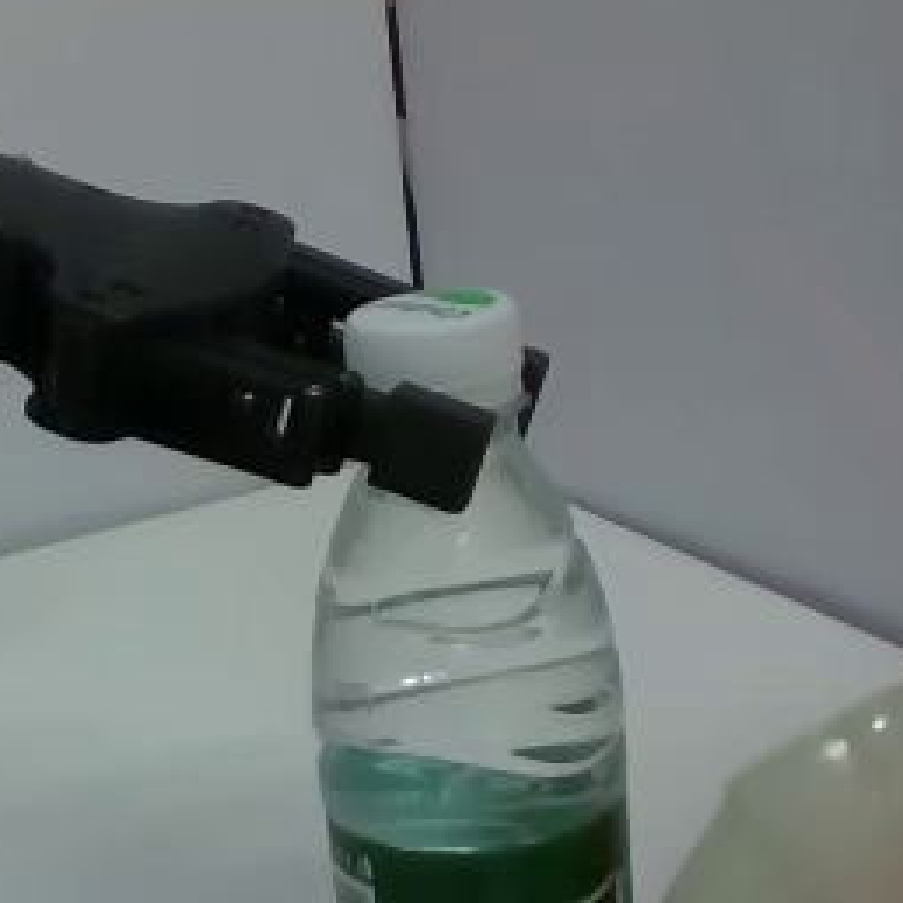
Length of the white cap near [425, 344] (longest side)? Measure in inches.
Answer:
1.2 inches.
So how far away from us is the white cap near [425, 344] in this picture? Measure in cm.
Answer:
36.0 centimeters.
